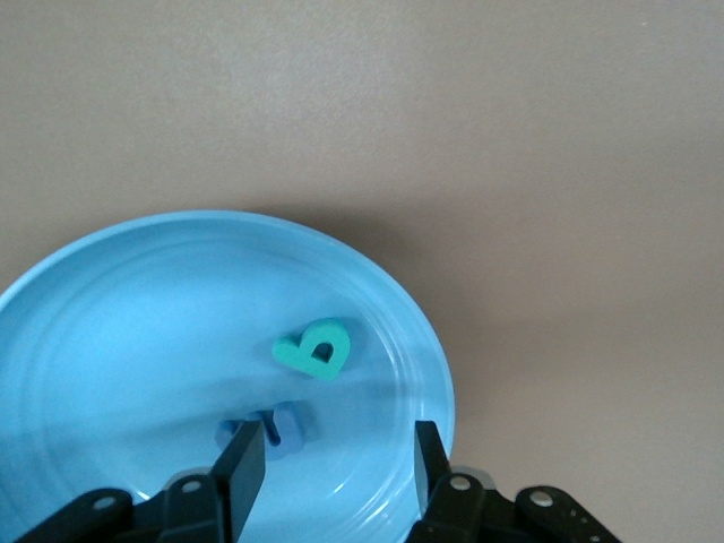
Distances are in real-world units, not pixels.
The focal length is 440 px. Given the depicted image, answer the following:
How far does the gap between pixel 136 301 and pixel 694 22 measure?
0.894ft

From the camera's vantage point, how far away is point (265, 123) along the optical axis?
0.18 m

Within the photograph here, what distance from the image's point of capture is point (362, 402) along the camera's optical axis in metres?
0.21

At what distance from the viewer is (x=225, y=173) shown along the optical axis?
17.8cm

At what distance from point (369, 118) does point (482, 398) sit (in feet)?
0.49

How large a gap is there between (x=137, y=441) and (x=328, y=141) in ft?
0.51

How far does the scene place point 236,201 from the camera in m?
0.18

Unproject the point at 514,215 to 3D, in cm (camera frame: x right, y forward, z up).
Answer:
(7.0, 20.6, 2.9)

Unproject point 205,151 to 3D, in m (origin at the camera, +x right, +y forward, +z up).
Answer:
(-0.064, 0.175, 0.050)

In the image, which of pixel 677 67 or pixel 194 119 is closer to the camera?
pixel 194 119

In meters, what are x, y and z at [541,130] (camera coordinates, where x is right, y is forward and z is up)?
(0.080, 0.197, 0.066)

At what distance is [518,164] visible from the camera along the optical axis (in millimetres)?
200

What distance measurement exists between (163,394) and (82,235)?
0.244 feet

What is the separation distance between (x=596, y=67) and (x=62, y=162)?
0.23 meters

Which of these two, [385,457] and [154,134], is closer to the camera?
[154,134]

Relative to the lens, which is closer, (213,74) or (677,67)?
(213,74)

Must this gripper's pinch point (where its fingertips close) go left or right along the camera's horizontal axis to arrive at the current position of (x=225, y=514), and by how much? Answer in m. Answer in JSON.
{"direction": "left", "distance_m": 0.028}

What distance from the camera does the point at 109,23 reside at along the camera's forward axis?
158mm

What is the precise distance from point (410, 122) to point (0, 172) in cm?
16.1

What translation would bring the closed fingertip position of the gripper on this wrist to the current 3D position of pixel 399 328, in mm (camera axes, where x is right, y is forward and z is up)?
(25, 24, 40)

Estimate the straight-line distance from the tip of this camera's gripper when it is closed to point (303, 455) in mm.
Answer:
56

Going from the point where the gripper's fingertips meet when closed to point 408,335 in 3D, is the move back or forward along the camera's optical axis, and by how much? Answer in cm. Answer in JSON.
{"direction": "forward", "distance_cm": 2.3}

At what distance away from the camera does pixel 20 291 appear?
0.502 ft

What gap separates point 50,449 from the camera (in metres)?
0.18

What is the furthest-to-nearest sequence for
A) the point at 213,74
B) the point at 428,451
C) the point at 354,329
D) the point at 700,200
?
the point at 700,200
the point at 354,329
the point at 213,74
the point at 428,451

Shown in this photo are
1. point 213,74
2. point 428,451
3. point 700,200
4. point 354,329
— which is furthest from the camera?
point 700,200

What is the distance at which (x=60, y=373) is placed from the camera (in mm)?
178
